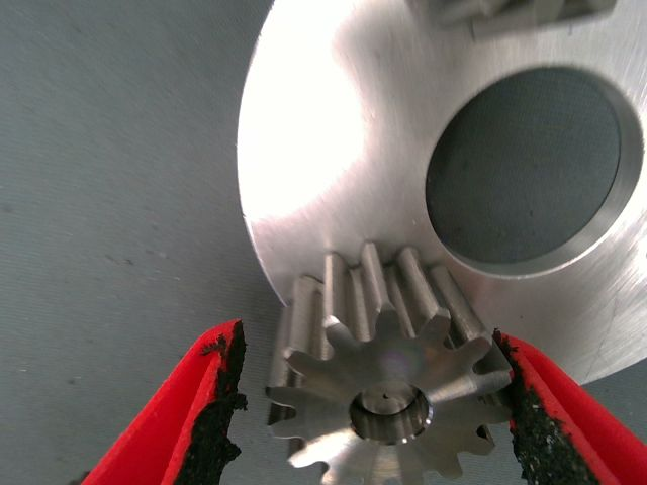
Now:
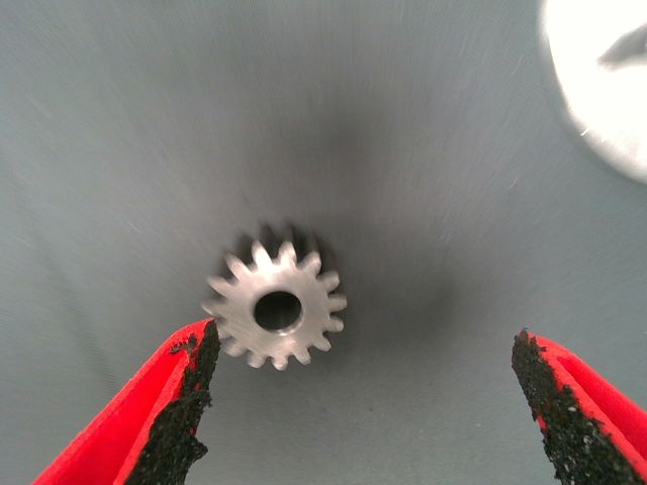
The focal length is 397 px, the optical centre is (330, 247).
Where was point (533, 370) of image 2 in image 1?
on the gripper
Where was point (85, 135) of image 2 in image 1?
out of view
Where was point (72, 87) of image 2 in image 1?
out of view
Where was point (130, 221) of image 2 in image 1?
out of view
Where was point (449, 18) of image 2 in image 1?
[163, 292]
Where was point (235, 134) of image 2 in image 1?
[22, 421]
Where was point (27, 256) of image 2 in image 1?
out of view
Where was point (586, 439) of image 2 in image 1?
on the gripper
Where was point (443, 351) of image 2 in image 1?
out of view
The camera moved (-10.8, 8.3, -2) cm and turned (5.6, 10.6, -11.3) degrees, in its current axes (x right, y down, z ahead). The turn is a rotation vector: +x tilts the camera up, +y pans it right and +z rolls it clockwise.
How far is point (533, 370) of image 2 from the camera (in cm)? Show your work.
Match in image 1: it moves with the camera, so can't triangulate
Depth ≈ 8.9 cm
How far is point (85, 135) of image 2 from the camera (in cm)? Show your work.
Match in image 1: out of view, so can't triangulate
Depth ≈ 12.1 cm
